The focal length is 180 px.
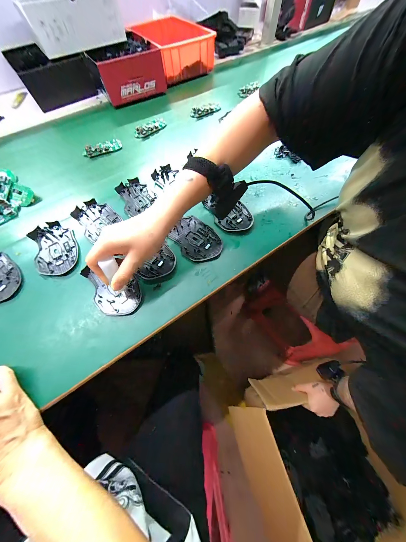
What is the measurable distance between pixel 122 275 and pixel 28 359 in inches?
7.75

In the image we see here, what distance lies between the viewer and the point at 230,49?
0.70 m

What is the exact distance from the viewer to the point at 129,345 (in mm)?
274

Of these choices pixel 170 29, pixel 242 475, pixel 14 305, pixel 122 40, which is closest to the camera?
pixel 14 305

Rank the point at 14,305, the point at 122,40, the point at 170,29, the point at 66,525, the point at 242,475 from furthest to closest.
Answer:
1. the point at 242,475
2. the point at 170,29
3. the point at 122,40
4. the point at 14,305
5. the point at 66,525

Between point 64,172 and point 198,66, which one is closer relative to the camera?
point 64,172

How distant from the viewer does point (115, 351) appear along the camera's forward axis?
27.2cm

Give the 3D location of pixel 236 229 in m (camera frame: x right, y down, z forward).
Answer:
(0.065, -0.081, 0.352)

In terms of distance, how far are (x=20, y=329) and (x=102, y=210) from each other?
0.813 feet

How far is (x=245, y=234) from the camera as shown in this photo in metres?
0.35

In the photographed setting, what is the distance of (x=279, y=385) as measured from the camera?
2.042 ft

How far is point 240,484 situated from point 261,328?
65.8 cm

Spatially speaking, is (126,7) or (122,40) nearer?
(122,40)

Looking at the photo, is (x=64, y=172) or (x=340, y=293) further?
(x=64, y=172)

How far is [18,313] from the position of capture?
0.967 feet

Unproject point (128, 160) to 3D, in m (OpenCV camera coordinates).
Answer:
(-0.188, -0.278, 0.453)

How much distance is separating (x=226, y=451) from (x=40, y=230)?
108.2cm

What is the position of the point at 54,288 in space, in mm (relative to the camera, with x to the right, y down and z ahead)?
(-257, 30, 310)

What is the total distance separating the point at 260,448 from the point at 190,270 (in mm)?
1062

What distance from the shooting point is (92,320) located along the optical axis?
28.7cm

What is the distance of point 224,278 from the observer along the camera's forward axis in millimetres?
317

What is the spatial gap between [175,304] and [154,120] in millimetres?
551

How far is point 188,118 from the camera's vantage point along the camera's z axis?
532mm
